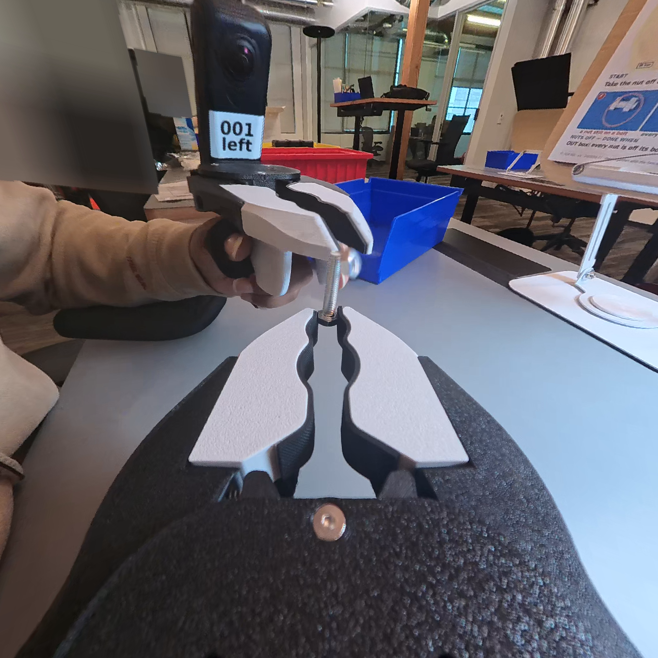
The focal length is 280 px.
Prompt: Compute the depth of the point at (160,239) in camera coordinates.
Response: Depth: 25.4 centimeters.

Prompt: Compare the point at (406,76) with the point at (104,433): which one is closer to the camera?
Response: Going with the point at (104,433).

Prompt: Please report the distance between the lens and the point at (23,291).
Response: That's 26.8 centimeters.

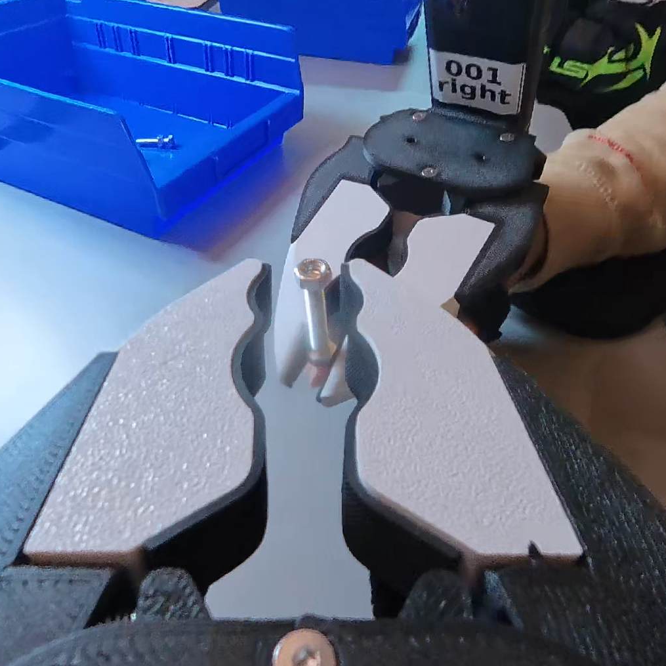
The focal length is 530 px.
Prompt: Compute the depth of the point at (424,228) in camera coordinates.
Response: Depth: 19.9 centimeters.

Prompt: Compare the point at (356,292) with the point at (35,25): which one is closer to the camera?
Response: Going with the point at (356,292).

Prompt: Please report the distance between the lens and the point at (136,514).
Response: That's 6.8 centimeters.

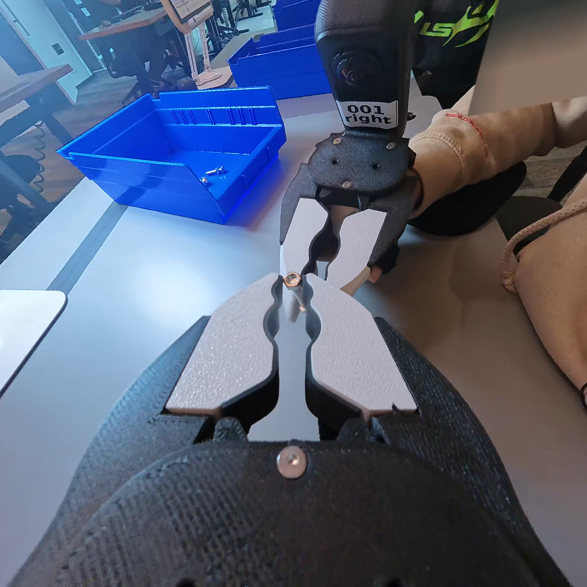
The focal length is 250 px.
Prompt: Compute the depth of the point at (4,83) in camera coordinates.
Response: Depth: 155.9 centimeters.

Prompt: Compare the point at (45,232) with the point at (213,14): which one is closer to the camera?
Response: Going with the point at (45,232).

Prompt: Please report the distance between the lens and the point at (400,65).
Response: That's 12.2 centimeters.

